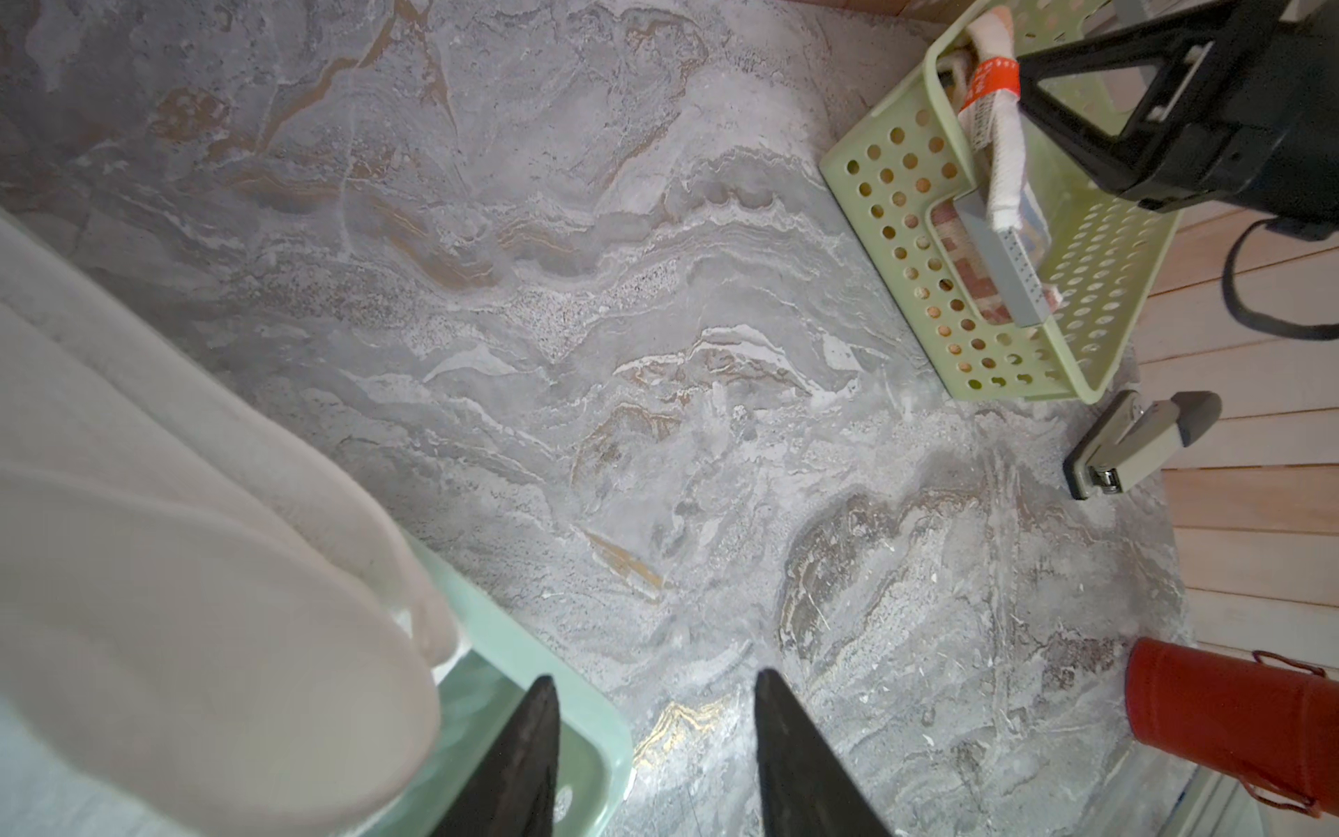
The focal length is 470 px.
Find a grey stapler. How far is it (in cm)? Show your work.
Position in the image: (1132, 440)
Endpoints: (1112, 402), (1161, 466)
Size in pixels = √((1161 - 1112)² + (466 - 402)²) = 81 px
True size ≈ 7.5 cm
Distance = focal length × true size / size in pixels = 470 × 7.5 / 81 = 43.5 cm
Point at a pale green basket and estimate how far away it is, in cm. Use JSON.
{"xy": [899, 164], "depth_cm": 26.8}
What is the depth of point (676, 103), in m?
0.262
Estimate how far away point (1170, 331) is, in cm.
51.0
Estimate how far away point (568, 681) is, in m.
0.134
